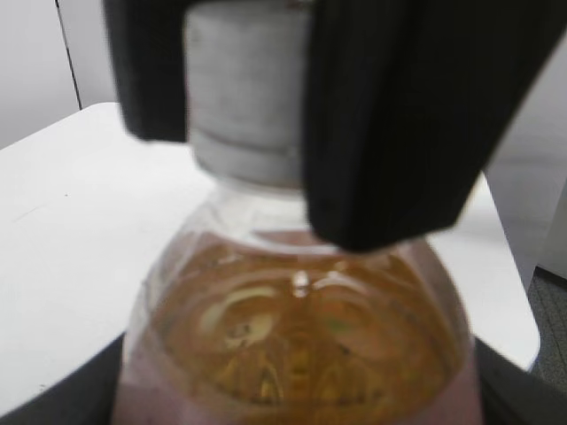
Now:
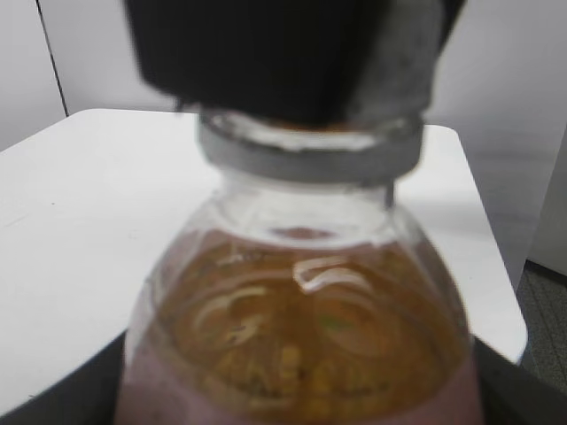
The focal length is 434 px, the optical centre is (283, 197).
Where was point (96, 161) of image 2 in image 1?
[109, 154]
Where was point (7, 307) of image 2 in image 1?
[20, 296]
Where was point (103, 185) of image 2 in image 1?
[116, 178]
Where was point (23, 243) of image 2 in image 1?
[36, 233]
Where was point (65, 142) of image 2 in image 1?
[78, 134]
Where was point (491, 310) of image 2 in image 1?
[503, 315]
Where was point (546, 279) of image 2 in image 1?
[554, 286]
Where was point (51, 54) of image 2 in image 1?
[67, 47]
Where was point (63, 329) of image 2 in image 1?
[75, 320]
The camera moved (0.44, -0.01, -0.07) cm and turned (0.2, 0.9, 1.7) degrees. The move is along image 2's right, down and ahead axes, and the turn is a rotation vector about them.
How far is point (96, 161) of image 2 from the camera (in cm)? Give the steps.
In image 1: (109, 154)
Lens distortion: small
Corrected for the turn = (109, 154) rotated by (-0.2, -0.9, -1.7) degrees = (100, 161)
Parallax in x = 100 - 96 = 4 px, too small to triangulate
Estimated depth: about 49.9 cm
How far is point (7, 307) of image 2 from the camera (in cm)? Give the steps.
In image 1: (20, 296)
Lens distortion: small
Corrected for the turn = (20, 296) rotated by (-0.2, -0.9, -1.7) degrees = (13, 307)
Parallax in x = 13 - 7 = 6 px, too small to triangulate
Estimated depth: about 30.1 cm
